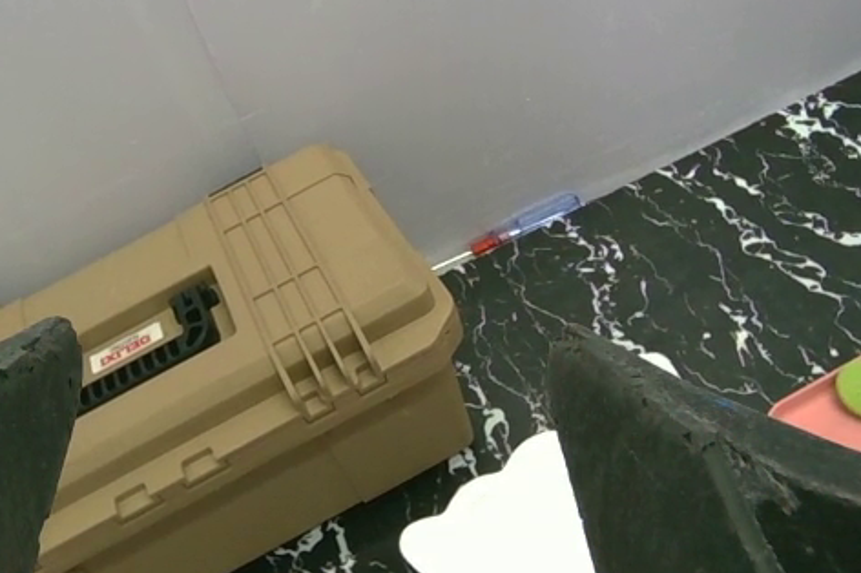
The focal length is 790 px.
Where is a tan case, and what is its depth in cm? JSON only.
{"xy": [278, 427], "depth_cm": 51.0}
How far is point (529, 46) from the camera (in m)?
0.716
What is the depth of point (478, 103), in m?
0.737
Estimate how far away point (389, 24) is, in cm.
67.2
